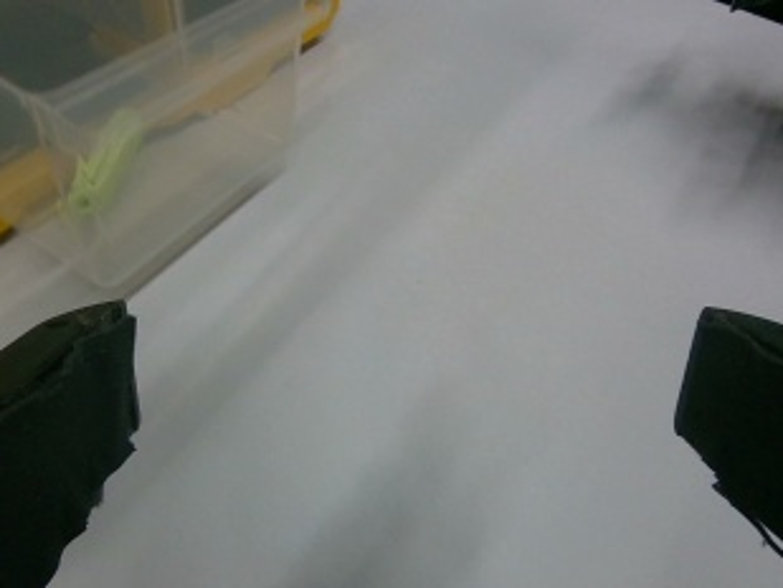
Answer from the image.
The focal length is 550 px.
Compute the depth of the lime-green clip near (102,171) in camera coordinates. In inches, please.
6.3 in or so.
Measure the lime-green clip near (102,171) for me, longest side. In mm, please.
Roughly 36 mm at its longest.
